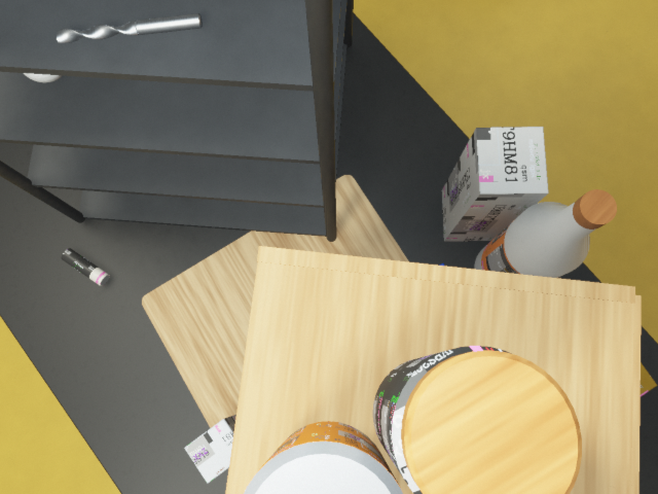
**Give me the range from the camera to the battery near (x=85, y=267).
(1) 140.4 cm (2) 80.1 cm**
(2) 80.1 cm

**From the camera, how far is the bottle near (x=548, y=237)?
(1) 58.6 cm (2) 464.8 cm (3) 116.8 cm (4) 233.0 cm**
(1) 58.6 cm

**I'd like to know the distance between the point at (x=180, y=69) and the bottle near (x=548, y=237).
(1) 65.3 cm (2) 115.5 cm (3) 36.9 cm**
(3) 36.9 cm

